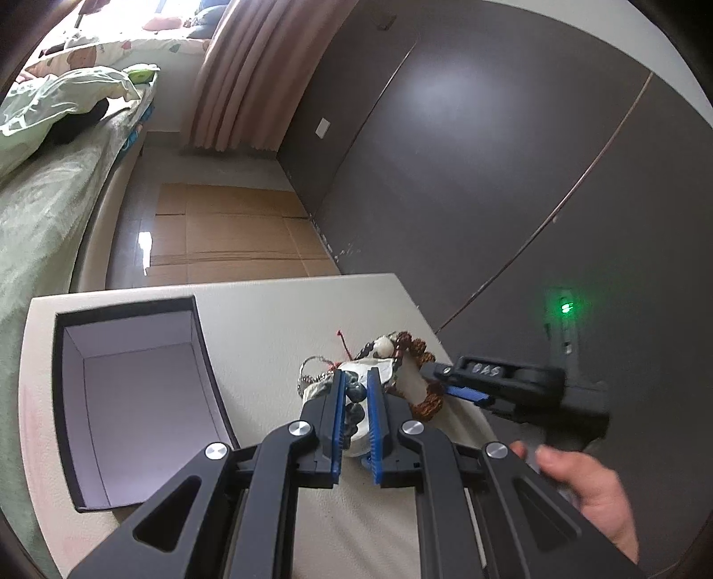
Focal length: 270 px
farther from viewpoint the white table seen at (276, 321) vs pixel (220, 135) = pixel (220, 135)
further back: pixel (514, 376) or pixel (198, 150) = pixel (198, 150)
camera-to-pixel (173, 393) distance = 158 millimeters
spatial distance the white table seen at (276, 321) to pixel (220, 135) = 1403 millimeters
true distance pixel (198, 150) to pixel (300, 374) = 1582 millimeters
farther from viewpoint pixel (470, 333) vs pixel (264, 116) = pixel (264, 116)
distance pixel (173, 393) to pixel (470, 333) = 666 millimeters
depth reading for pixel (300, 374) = 223 millimeters
